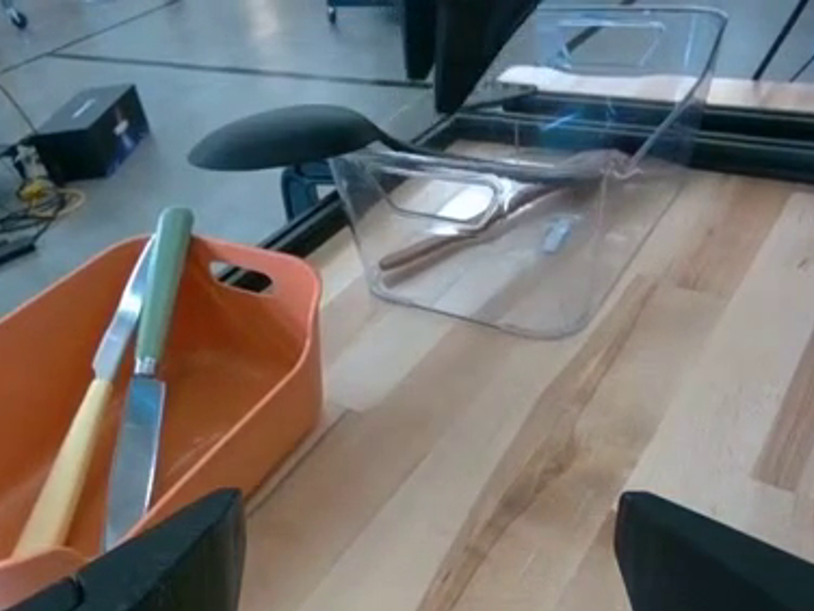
Q: How much does the wrist need to advance for the fingertips to be even with the brown utensil at <418, 252>?
A: Something like 12.5 in.
Q: How far is the fingertip position from the wooden utensil at <72, 462>?
A: Around 10.6 in, I'd say.
Q: is it lined up with the brown utensil at <418, 252> within 0.3 in or not
Yes or no?
A: No
